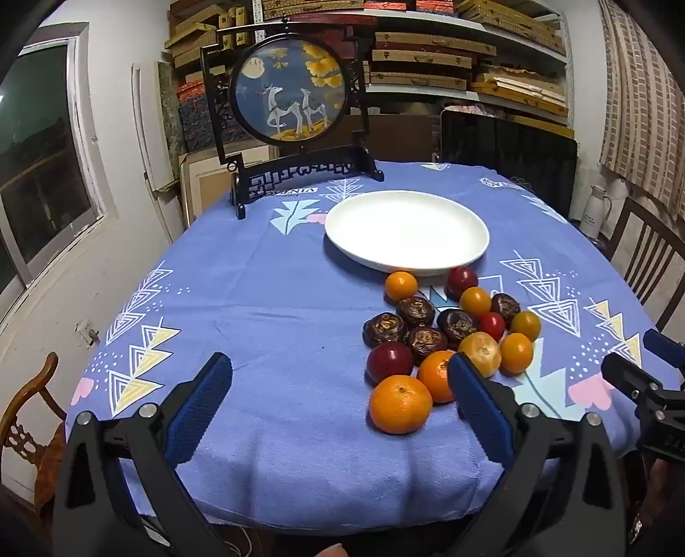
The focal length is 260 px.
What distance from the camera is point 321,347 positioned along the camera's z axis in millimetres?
260

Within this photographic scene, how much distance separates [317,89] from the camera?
525 mm

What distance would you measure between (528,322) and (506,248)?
20.9 cm

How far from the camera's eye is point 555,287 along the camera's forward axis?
29.3 centimetres

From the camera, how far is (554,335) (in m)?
0.230

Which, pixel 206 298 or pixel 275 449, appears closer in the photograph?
pixel 275 449

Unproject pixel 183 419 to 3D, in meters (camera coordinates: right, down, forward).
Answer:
(-0.050, 0.043, 0.064)

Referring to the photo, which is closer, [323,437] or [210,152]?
[323,437]

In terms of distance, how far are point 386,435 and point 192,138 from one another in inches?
72.08

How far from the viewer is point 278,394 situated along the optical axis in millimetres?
215

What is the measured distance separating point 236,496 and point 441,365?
0.621 ft

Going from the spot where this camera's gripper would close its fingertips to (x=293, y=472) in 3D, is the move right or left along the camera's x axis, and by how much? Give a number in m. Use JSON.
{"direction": "left", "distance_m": 0.033}

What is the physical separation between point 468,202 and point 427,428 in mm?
512

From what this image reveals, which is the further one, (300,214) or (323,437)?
(300,214)

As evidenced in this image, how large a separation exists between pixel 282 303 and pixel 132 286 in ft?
4.156

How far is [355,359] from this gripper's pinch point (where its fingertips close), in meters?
0.122

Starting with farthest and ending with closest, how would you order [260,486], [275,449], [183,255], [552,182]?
1. [552,182]
2. [183,255]
3. [275,449]
4. [260,486]

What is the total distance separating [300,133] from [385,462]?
663mm

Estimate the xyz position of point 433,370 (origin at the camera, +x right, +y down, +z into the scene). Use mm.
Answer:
(74, 69, 189)

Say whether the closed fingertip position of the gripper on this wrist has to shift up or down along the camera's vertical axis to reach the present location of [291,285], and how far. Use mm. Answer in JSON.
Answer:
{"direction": "up", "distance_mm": 30}

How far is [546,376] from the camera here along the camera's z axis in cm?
19.1

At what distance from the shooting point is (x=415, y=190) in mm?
601

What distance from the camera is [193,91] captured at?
3.726 feet

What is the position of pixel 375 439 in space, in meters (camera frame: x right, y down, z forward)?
(0.027, 0.120, 0.174)

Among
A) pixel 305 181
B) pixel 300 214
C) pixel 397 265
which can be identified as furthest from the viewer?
pixel 305 181

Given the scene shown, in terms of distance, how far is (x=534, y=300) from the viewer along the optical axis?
0.280m

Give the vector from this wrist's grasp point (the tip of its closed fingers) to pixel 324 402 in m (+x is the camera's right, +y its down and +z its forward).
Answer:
(-0.013, 0.068, 0.077)
